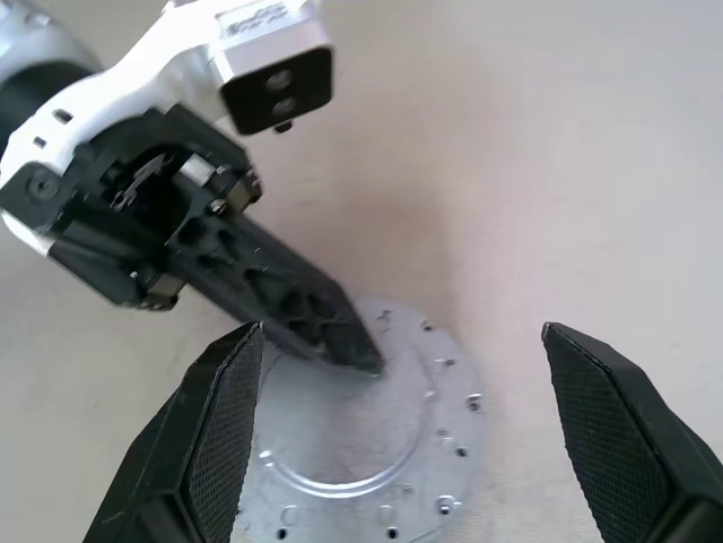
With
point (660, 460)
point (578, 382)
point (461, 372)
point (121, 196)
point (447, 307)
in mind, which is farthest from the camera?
point (447, 307)

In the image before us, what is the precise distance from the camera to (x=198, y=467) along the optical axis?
0.063 meters

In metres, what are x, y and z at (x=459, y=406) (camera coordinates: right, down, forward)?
(0.037, 0.047, 0.156)

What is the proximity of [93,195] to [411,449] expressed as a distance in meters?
0.124

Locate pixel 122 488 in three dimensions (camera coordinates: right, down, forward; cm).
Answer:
(-3.2, 2.9, 6.0)

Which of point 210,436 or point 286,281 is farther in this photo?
point 286,281

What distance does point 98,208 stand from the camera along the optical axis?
120 mm

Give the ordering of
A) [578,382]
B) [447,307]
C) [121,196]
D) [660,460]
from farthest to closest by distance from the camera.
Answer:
[447,307]
[121,196]
[578,382]
[660,460]

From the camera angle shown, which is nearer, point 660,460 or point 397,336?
point 660,460

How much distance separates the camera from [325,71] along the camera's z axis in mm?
142

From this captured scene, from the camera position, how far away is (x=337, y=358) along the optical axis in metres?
0.135

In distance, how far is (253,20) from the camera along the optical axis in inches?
5.03

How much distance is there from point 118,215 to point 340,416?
0.096 m

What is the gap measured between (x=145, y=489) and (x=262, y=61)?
0.113 m

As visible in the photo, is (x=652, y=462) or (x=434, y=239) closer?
(x=652, y=462)

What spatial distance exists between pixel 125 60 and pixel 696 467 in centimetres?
15.9

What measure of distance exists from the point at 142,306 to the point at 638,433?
128 mm

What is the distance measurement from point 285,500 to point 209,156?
11.5 cm

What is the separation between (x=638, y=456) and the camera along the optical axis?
66mm

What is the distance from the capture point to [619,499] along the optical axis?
7.1 centimetres

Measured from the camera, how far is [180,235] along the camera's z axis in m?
0.127

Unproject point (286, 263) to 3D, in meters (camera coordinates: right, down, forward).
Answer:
(-0.020, -0.003, 0.127)

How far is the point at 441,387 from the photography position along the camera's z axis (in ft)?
0.520
